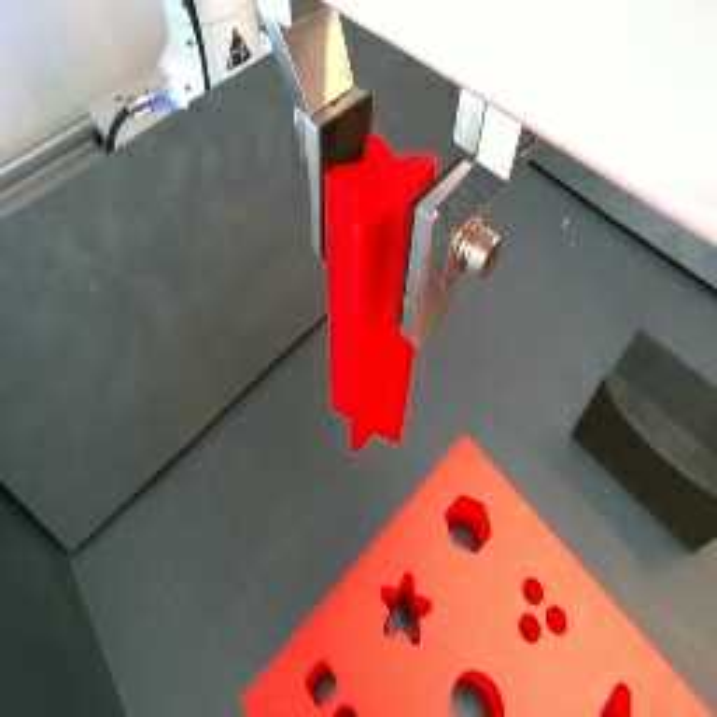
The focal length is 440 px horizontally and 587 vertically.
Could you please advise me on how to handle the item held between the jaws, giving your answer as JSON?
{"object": "red star-shaped peg", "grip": "hold it firmly by its sides near the top", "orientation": "keep it upright with the lower end free", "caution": "line up its points with the matching hole before lowering, and avoid forcing it"}

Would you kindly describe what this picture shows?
A robot gripper holds a red star-shaped peg above a dark grey surface, near a red board with holes of various shapes and a dark block with a curved face.

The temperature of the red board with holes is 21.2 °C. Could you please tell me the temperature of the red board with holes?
21.2 °C

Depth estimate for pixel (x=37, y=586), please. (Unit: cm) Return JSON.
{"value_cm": 33.3}

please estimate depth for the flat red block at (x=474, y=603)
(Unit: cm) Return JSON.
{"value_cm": 31.5}

